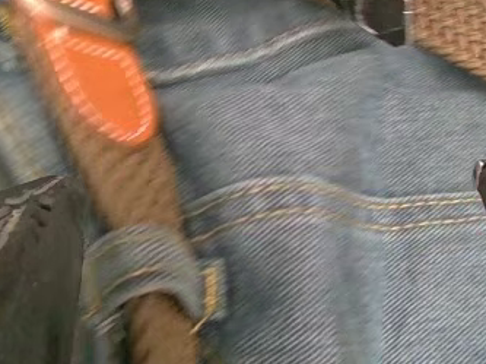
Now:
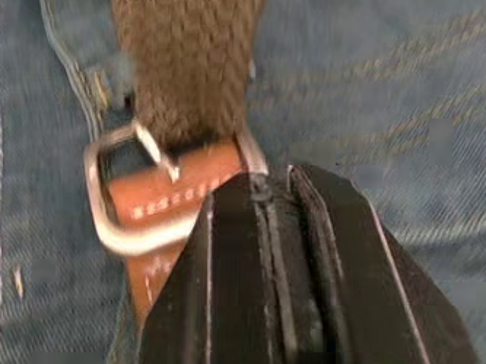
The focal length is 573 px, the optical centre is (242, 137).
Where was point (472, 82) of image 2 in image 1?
out of view
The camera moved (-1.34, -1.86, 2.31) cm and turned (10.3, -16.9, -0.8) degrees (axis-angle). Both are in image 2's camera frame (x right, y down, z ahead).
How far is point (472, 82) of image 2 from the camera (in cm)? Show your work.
Same point in image 1: out of view, so can't triangulate
Estimated depth ≈ 15.0 cm
